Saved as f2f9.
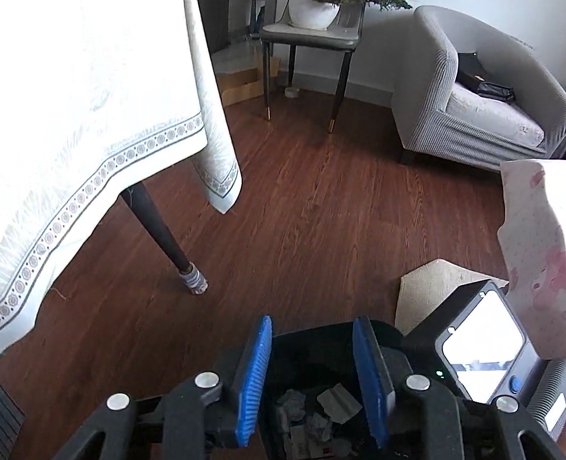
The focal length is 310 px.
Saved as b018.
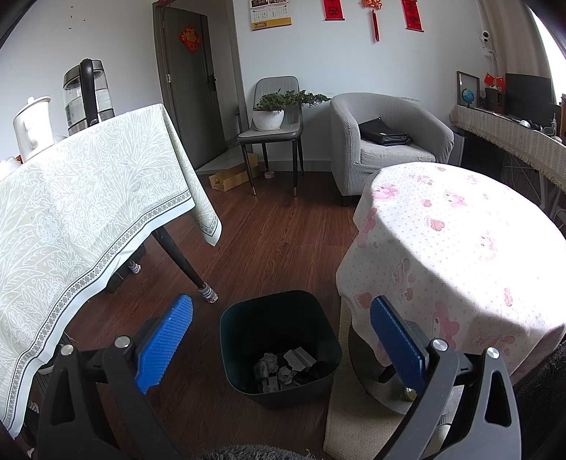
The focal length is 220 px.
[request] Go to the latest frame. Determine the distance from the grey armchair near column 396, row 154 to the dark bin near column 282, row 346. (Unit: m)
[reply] ~1.064 meters
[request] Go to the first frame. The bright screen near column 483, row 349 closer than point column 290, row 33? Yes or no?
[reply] yes
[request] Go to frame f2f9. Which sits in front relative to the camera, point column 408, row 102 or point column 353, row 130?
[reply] I'd say point column 408, row 102.
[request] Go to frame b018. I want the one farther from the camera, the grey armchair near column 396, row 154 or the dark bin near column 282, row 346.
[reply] The grey armchair is deeper.
